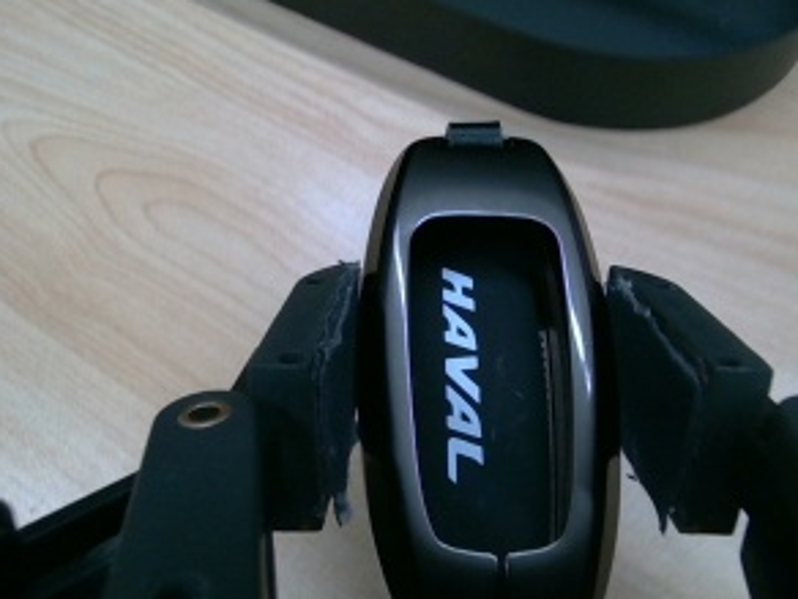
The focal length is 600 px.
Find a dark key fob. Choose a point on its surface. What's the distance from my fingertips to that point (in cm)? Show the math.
Where the fingertips would meet: pixel (480, 326), depth ≈ 11.2 cm
Dark key fob: pixel (487, 400), depth ≈ 8.5 cm
Forward = object depth - fingertip depth = 8.5 - 11.2 = -2.7 cm
Right of the fingertips ≈ -0.1 cm
Down from the fingertips ≈ 0.9 cm
Distance = √(forward² + right² + down²) = √((-2.7)² + (-0.1)² + 0.9²) = 2.8 cm
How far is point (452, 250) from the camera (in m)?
0.091
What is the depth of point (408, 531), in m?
0.077
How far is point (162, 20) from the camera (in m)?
0.223
